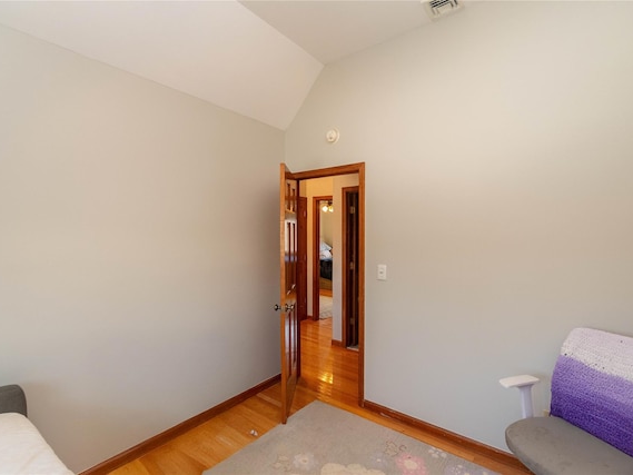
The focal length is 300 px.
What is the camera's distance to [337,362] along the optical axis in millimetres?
3566

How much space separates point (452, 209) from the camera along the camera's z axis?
6.98 feet

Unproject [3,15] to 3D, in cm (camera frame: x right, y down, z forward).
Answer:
(-153, -109, 152)

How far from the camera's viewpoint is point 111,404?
196cm

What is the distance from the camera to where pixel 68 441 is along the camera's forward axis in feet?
5.83

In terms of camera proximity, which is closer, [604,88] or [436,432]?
[604,88]

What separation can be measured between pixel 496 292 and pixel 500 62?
1.49 metres

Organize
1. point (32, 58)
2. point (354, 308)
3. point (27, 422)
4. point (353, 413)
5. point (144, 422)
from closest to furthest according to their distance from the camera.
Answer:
point (27, 422)
point (32, 58)
point (144, 422)
point (353, 413)
point (354, 308)

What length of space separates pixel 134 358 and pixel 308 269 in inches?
136

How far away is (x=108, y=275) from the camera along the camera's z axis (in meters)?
1.94

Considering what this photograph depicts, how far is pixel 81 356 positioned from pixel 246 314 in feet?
4.06

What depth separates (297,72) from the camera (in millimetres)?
2719

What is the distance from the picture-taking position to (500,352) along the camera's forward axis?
1955mm

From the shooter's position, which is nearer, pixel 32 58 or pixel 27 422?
pixel 27 422

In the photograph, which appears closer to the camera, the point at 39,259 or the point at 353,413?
the point at 39,259

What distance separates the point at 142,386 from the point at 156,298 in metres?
0.60

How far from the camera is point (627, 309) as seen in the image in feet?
5.13

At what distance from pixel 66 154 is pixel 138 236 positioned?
2.00 ft

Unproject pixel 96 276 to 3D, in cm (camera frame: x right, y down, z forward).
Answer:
(-135, 24, 189)

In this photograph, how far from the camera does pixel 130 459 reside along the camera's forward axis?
79.4 inches

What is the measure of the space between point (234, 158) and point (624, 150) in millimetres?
2618

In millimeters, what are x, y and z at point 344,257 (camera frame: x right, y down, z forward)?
(373, 265, 3985)

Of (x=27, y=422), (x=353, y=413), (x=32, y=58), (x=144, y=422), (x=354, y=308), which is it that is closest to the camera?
(x=27, y=422)
